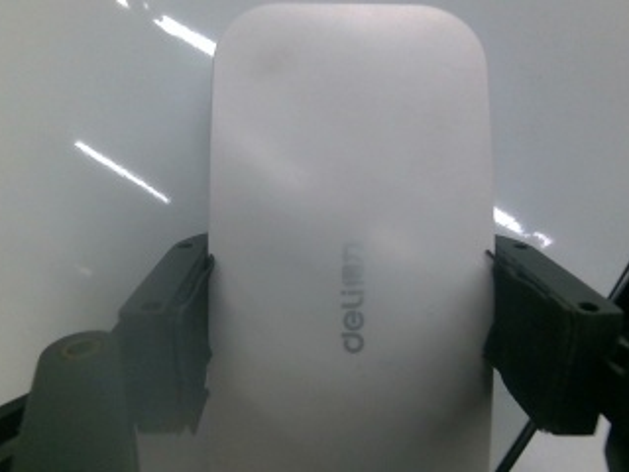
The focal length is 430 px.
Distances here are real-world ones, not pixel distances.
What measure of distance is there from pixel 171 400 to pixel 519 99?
0.403 feet

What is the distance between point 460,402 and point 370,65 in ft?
0.240

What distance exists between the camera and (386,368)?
0.087 metres

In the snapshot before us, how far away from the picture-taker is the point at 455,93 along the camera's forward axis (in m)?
0.093

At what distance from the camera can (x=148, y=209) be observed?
0.124 metres

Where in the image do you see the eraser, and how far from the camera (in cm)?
(348, 244), 8.8 cm

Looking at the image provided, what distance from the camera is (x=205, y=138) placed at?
125 mm

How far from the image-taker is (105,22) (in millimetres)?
126

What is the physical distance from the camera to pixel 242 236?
3.48 inches

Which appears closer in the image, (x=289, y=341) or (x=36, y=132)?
(x=289, y=341)

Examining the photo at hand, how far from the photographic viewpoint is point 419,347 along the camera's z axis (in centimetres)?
8.7

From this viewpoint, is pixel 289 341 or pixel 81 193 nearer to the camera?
pixel 289 341

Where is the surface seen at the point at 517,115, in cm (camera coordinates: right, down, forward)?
(6.1, -3.6, 12.8)

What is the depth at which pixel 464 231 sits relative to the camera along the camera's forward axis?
0.294 ft

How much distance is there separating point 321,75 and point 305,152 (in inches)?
0.69

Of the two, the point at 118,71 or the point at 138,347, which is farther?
the point at 118,71

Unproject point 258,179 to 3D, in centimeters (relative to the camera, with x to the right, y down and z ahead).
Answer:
(-1.2, -1.2, 9.0)
